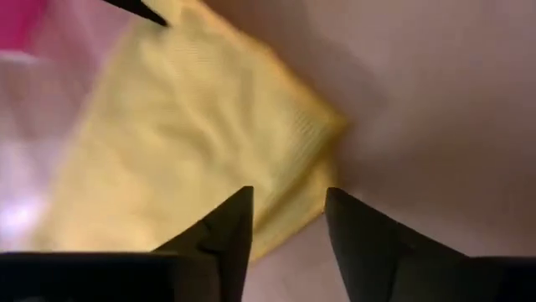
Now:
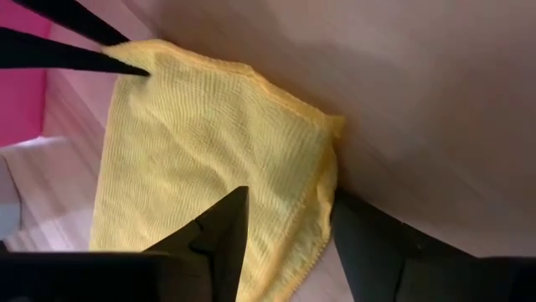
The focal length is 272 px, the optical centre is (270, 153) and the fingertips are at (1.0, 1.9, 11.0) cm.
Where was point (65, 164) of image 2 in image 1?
[47, 89]
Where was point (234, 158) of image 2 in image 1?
[232, 130]
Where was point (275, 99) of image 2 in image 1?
[287, 86]
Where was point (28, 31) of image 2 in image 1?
out of view
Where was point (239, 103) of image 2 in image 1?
[250, 79]
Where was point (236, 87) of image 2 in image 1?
[252, 64]
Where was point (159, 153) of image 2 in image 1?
[156, 105]
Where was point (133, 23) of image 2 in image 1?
out of view
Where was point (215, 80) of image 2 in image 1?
[233, 52]
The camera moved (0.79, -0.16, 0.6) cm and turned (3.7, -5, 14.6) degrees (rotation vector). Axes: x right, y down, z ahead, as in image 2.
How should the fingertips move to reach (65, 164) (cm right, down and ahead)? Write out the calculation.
Match in image 1: (47, 89)
Lens distortion: small
With the camera's turn undone = (47, 89) rotated by (-3.7, 5, -14.6) degrees = (79, 162)
Shift in x = 79 - 65 = 14 px
Pixels from centre = 79 - 270 = -191 px
Depth = (focal length * move right - pixels from centre * move ahead) / shift = (272 * 0.79 - (-191) * 0.6) / 14 = (214.88 - (-114.6)) / 14 = 329.48 / 14 = 23.5 cm
Right of the camera: about -17.9 cm
Down from the camera: about 0.9 cm
Offset = (right, down, depth) - fingertips = (-17.9, 0.9, 23.5) - (1.0, 1.9, 11.0) = (-18.9, -1.0, 12.5) cm
Would closing now pinch that exact spot? no
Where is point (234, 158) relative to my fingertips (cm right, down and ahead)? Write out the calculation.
Match in image 1: (232, 130)
Lens distortion: small
With the camera's turn undone = (232, 130) rotated by (-3.7, 5, -14.6) degrees = (253, 155)
Shift in x = 253 - 234 = 19 px
Pixels from centre = 253 - 270 = -17 px
Depth = (focal length * move right - pixels from centre * move ahead) / shift = (272 * 0.79 - (-17) * 0.6) / 19 = (214.88 - (-10.2)) / 19 = 225.08 / 19 = 11.8 cm
Right of the camera = (x - centre x) * depth / focal length = (234 - 270) * 11.8 / 272 = -1.6 cm
Down from the camera = (y - centre y) * depth / focal length = (158 - 153) * 11.8 / 272 = 0.2 cm
Offset = (right, down, depth) - fingertips = (-1.6, 0.2, 11.8) - (1.0, 1.9, 11.0) = (-2.6, -1.7, 0.8) cm
Would closing now pinch that exact spot? maybe
